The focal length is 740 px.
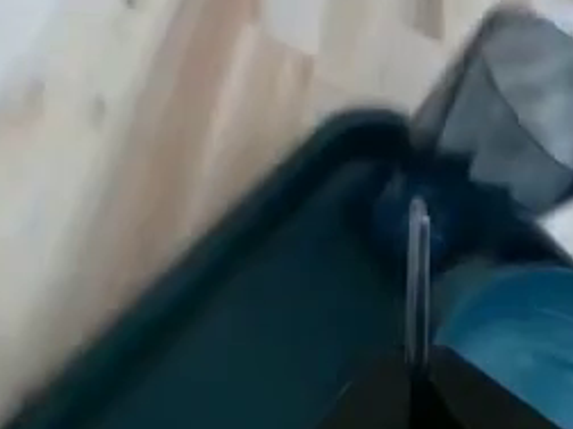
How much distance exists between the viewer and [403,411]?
0.081 metres

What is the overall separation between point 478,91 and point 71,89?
0.585 ft

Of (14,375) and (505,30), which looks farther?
(505,30)

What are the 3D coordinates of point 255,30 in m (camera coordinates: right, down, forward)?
(-0.016, -0.103, 0.423)

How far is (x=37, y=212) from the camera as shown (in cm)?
30.1

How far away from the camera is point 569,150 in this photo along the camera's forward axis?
0.294 meters

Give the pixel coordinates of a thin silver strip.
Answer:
(419, 257)

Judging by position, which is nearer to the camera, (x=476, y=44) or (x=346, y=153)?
(x=476, y=44)

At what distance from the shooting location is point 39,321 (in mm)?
279

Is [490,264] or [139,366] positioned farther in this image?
[490,264]

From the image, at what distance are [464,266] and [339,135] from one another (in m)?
0.097

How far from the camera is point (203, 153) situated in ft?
1.171

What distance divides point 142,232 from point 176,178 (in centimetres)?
3.6

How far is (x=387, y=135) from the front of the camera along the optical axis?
0.400 metres

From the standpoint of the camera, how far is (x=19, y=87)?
0.326 meters

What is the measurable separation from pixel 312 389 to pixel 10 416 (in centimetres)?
12.0

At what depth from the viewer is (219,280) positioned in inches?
12.44

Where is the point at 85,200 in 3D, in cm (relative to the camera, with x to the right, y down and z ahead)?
(-8.3, -0.5, 31.4)
